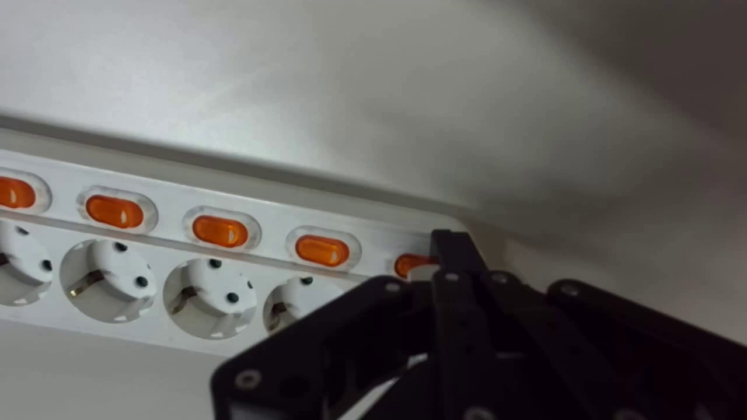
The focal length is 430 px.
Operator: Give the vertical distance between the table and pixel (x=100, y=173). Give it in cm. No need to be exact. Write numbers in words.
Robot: Three centimetres.
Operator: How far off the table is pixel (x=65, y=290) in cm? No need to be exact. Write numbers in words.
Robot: Four centimetres.
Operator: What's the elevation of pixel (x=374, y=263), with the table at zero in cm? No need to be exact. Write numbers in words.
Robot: Four centimetres.
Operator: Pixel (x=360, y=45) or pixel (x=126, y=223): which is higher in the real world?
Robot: Pixel (x=126, y=223).
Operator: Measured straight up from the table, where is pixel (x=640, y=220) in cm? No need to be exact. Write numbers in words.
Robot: Zero centimetres.
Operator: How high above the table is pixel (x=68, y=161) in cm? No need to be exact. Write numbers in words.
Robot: Three centimetres.
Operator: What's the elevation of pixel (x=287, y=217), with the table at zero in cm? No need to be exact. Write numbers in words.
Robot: Four centimetres.
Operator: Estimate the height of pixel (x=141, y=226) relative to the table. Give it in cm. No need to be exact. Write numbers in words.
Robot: Four centimetres.
